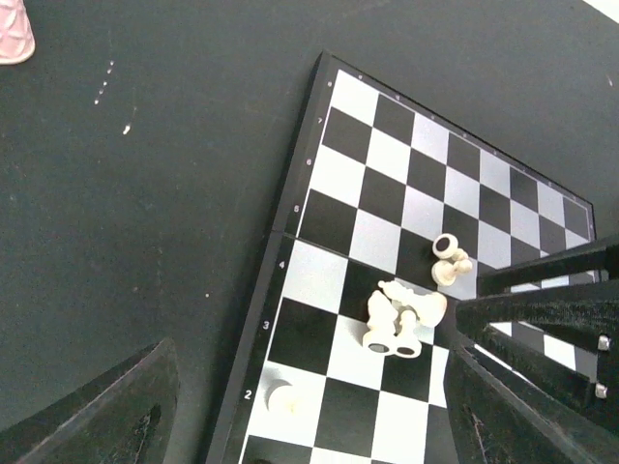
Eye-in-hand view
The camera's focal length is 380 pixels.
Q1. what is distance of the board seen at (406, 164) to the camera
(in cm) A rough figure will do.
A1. Looks like 25 centimetres.

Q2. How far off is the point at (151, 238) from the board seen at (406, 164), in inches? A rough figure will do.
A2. Approximately 7 inches.

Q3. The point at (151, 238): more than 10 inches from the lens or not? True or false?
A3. false

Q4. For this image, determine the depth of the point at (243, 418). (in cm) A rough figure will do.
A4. Somewhere near 16 centimetres.

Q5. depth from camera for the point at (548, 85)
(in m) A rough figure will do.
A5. 0.41 metres.

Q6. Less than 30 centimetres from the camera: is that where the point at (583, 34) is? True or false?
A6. false

